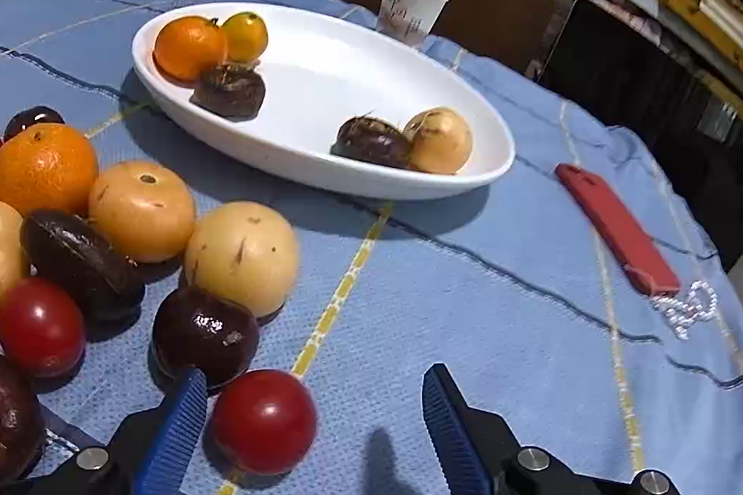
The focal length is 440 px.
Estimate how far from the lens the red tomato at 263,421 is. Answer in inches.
4.3 in.
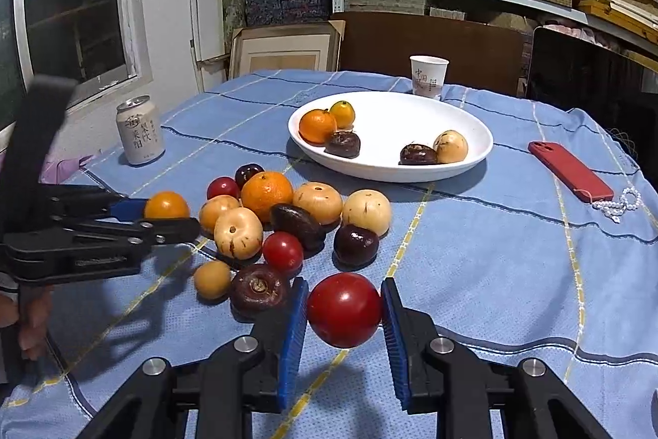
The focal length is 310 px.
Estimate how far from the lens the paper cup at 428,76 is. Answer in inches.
20.1 in.
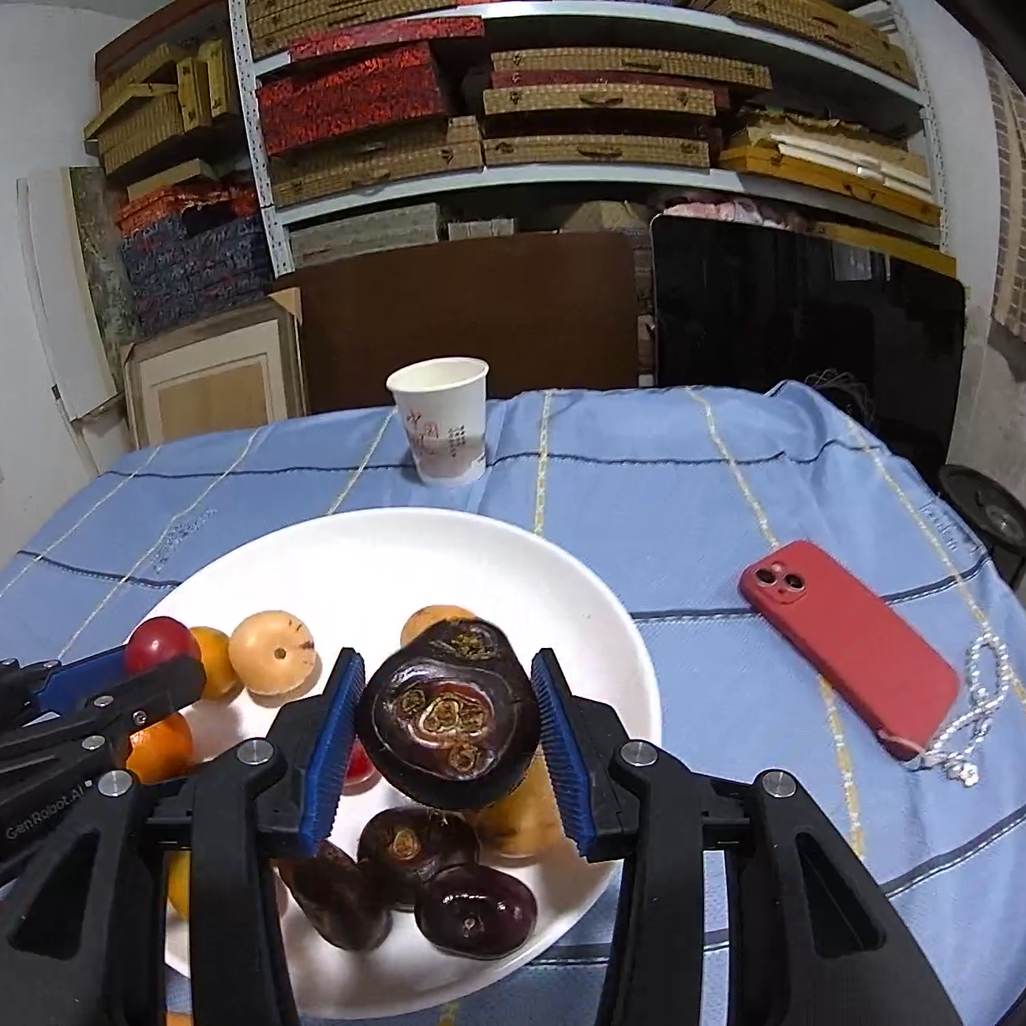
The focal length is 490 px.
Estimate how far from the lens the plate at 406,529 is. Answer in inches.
10.9 in.
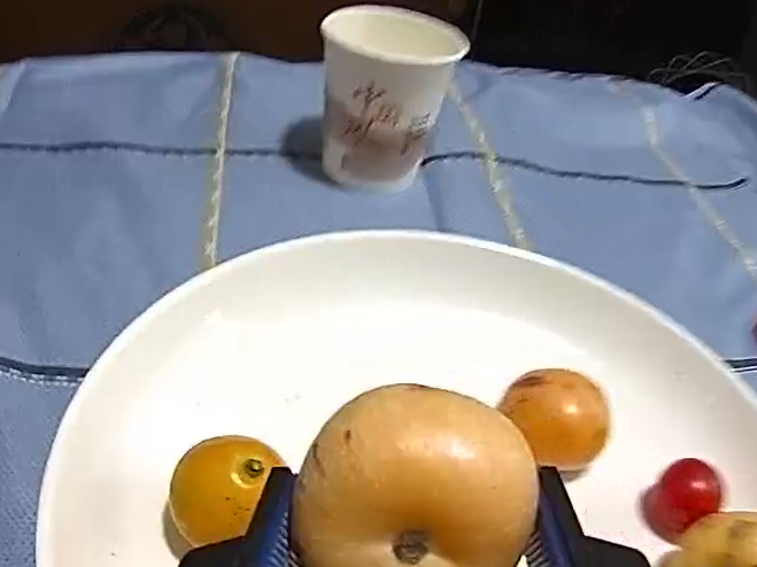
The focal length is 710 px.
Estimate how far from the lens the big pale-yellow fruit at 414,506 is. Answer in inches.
3.9 in.
